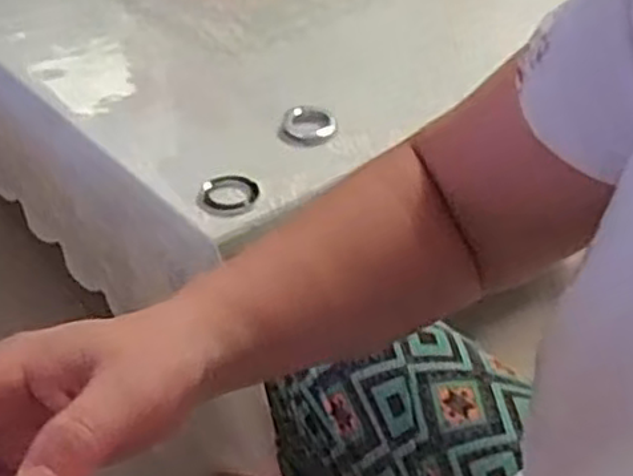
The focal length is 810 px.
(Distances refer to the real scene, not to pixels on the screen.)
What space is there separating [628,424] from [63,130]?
84.3 cm

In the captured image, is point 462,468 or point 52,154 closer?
point 462,468

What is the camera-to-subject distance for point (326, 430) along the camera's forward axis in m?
0.649

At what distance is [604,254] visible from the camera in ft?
1.062

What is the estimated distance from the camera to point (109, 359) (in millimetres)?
278

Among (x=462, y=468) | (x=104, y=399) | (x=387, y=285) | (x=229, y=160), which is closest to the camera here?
(x=104, y=399)

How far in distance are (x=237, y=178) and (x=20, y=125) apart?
0.410 m

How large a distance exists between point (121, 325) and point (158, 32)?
0.945 meters

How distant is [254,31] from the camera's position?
1.157 meters

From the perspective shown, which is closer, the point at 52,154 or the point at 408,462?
the point at 408,462

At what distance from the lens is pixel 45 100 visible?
999 millimetres

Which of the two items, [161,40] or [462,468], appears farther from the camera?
[161,40]

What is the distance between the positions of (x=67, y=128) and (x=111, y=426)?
0.781 metres

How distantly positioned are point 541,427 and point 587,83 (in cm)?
14.2

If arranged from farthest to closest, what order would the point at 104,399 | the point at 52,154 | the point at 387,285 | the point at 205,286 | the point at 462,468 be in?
the point at 52,154
the point at 462,468
the point at 387,285
the point at 205,286
the point at 104,399

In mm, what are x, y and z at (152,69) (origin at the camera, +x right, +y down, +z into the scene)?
(-217, -222, 1062)

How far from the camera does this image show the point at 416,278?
1.340 feet

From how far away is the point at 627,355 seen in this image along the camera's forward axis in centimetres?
29.3

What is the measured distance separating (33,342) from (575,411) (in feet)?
0.667

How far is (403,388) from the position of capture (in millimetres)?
614

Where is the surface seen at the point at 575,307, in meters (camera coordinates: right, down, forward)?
(0.101, 0.028, 0.334)

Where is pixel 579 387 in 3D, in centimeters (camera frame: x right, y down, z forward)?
(9.8, 5.7, 31.9)

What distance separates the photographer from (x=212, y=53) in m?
1.116
